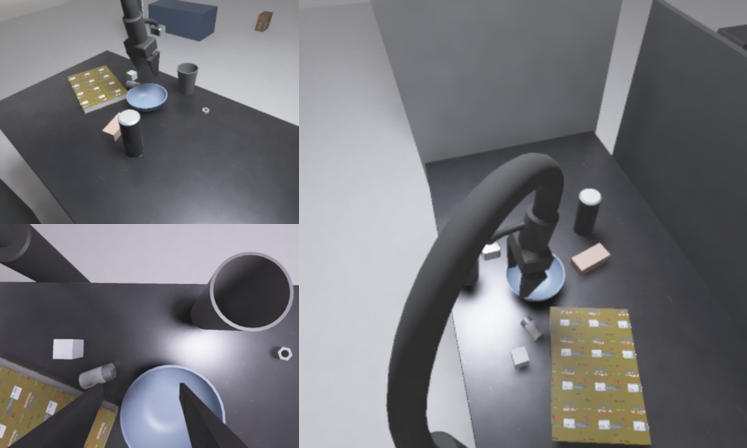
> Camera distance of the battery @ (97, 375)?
18.4 centimetres
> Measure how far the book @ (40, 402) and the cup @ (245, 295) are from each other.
33.2 centimetres
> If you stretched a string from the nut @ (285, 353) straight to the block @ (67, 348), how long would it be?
34.2 centimetres
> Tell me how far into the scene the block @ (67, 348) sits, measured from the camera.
18.3 centimetres
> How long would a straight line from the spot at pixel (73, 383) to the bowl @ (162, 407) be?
15.6 centimetres
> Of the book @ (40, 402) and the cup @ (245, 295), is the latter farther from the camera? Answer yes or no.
no
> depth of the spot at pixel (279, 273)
11.5 centimetres
